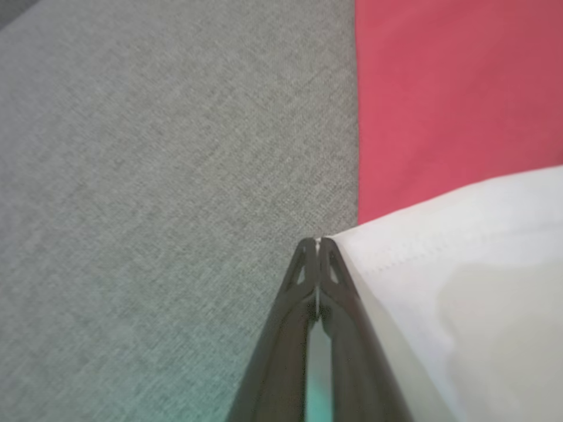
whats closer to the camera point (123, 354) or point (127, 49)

point (123, 354)

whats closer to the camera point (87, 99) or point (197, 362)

point (197, 362)

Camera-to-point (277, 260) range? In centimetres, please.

10.2 cm

